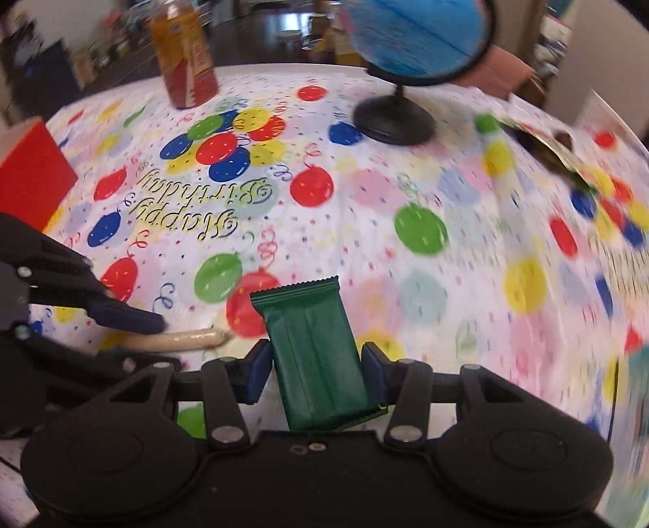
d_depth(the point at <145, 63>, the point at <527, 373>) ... 1931 mm
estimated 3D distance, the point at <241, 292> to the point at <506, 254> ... 215 mm
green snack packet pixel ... <312, 345>
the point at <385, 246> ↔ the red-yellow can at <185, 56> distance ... 340 mm
